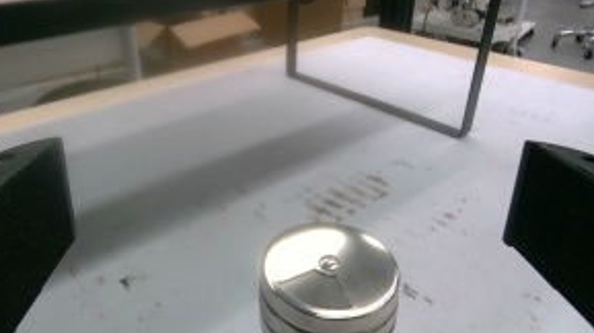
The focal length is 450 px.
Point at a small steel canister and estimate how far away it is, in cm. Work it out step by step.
Location: (327, 270)
Opposite edges: (262, 304), (397, 304)
Apparent size = 397 - 262 = 135 px
Physical size ~ 3.8 cm
Depth = focal length * physical size / apparent size = 450 * 3.8 / 135 = 12.7 cm
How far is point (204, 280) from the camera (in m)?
0.234
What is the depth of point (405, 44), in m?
0.673
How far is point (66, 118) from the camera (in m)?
0.417
